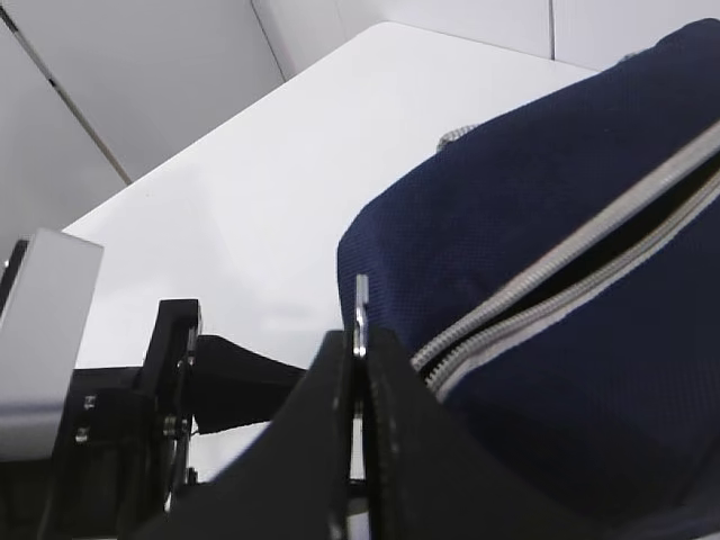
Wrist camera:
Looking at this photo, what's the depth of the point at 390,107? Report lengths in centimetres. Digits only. 69.0
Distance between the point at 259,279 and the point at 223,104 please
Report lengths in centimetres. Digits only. 75.1
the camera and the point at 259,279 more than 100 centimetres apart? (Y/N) N
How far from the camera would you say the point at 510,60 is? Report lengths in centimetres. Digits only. 67.6
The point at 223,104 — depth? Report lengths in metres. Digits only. 1.188
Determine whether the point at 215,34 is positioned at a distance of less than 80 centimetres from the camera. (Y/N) N
